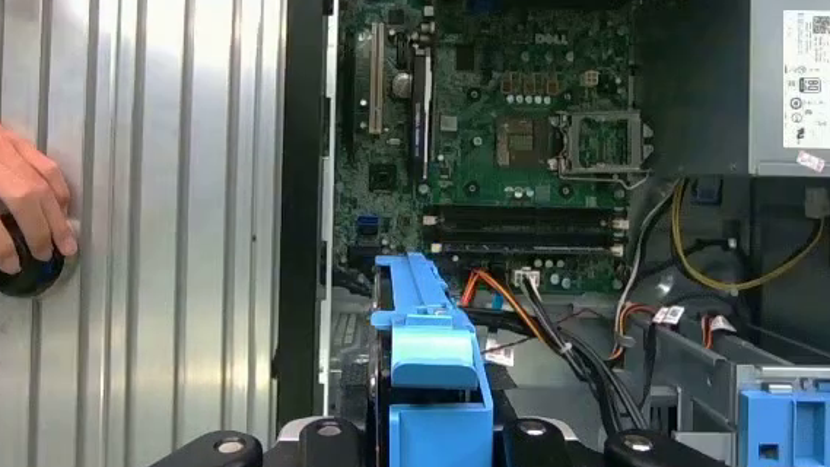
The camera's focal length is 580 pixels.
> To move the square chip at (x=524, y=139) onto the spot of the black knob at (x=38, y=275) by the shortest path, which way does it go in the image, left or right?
Left.
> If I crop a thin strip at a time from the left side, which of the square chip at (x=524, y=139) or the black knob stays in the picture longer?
The square chip.
